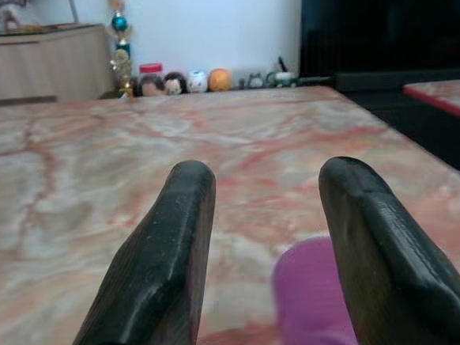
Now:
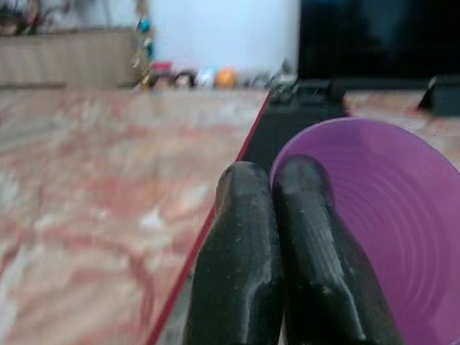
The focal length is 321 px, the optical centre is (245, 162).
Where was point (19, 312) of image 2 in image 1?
out of view
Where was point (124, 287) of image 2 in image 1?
out of view
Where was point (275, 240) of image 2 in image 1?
on the gripper
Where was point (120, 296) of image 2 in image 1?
out of view
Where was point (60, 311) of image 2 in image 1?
out of view
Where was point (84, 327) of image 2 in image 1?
out of view
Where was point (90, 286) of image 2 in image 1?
out of view
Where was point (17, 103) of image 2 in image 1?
out of view
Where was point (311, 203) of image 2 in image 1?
on the gripper
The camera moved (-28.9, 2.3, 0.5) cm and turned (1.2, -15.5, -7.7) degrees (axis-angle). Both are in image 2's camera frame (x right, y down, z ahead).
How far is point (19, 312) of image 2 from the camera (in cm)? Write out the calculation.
In image 1: out of view, so can't triangulate
Depth ≈ 24.4 cm
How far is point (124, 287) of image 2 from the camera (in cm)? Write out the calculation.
In image 1: out of view, so can't triangulate
Depth ≈ 26.3 cm
